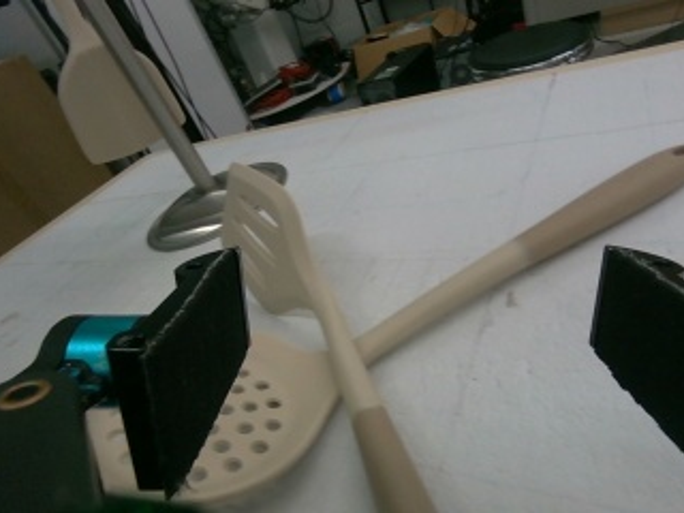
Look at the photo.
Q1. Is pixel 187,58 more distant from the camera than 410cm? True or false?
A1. False

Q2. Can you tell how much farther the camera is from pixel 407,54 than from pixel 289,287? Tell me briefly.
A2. My estimate is 162.9cm.

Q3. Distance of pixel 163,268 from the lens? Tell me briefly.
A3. It's about 39.6cm away.

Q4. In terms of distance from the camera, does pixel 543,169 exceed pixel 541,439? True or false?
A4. True

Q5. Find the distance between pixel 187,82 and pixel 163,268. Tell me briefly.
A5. Around 247.3cm, point to point.

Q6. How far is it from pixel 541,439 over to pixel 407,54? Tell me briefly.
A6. They're about 195.1cm apart.

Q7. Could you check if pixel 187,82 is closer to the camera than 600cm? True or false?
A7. True

